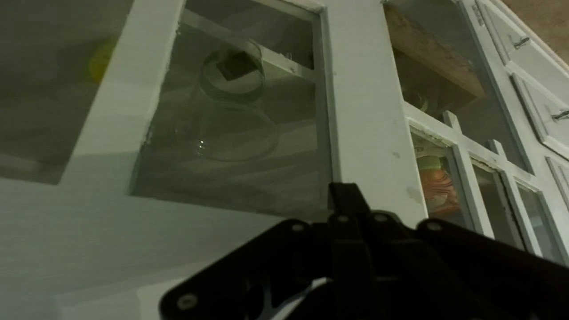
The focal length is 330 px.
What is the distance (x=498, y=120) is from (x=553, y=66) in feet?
1.982

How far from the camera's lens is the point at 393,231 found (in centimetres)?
11.8

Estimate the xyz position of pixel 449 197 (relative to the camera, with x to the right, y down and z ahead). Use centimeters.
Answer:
(21.1, 4.6, 42.2)

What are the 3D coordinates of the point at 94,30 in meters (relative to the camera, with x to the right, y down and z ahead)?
(-0.184, -0.126, 0.312)

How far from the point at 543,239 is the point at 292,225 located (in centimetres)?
57.8

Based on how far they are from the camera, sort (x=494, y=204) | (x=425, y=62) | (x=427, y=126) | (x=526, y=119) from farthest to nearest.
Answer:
(x=526, y=119), (x=425, y=62), (x=494, y=204), (x=427, y=126)

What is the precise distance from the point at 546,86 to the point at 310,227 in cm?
103.8

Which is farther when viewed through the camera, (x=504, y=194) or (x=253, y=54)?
(x=504, y=194)

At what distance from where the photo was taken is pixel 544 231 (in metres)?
0.532

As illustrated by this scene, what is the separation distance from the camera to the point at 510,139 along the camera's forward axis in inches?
24.54

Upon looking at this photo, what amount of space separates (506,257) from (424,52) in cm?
56.2

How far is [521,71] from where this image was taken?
80.7 centimetres

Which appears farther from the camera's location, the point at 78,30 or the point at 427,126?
the point at 427,126

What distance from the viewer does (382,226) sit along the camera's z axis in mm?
122

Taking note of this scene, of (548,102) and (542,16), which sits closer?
(548,102)

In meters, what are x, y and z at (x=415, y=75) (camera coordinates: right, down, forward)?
(0.246, -0.166, 0.623)

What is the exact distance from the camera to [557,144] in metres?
0.708

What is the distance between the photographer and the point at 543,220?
1.790 ft

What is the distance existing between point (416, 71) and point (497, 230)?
313 mm

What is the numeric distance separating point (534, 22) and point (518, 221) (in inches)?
36.00

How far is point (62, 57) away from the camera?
0.333m

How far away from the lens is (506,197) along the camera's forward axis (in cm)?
48.5

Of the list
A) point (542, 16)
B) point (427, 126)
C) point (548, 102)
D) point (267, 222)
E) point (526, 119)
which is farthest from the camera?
point (542, 16)
